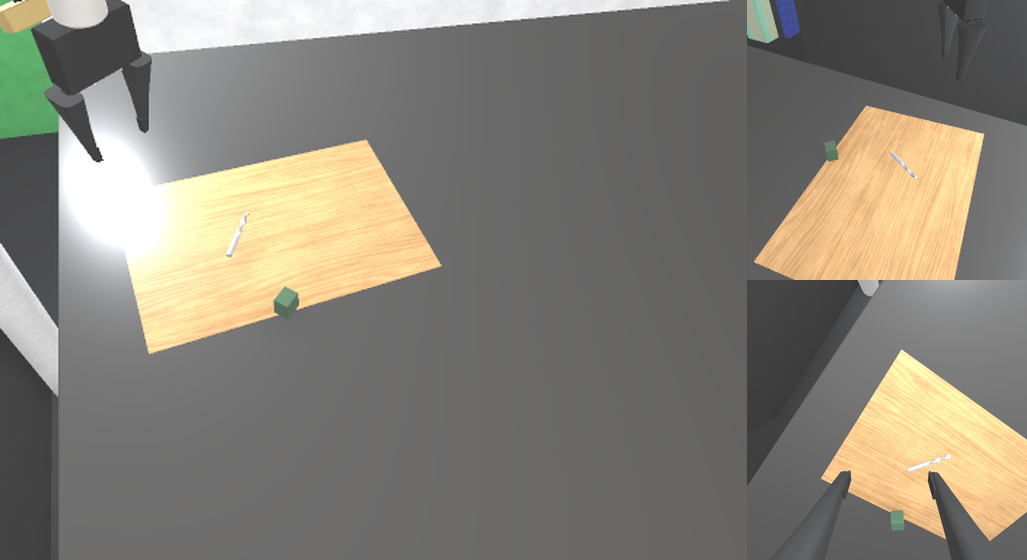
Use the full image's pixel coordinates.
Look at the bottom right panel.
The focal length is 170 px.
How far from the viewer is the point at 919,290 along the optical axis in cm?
22.8

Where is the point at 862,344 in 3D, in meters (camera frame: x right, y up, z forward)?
(-0.035, 0.110, 0.254)

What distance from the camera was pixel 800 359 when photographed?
2.930ft

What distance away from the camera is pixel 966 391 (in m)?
0.274

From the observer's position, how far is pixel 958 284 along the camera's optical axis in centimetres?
22.4

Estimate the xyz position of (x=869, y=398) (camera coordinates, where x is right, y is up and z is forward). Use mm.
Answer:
(-28, 35, 283)

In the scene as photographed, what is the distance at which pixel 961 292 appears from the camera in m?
0.227

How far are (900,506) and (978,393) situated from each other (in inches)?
10.65

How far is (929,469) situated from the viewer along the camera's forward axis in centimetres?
32.9

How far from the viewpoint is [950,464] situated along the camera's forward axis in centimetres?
32.4

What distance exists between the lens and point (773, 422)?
1179 millimetres

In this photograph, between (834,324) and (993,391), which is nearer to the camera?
(993,391)

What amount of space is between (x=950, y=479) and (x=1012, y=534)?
0.226 m

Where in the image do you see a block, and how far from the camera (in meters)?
[897,520], 0.346 meters

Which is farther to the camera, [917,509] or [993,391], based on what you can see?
[917,509]

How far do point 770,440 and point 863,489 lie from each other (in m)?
1.164

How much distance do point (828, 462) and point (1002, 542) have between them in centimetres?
44.0
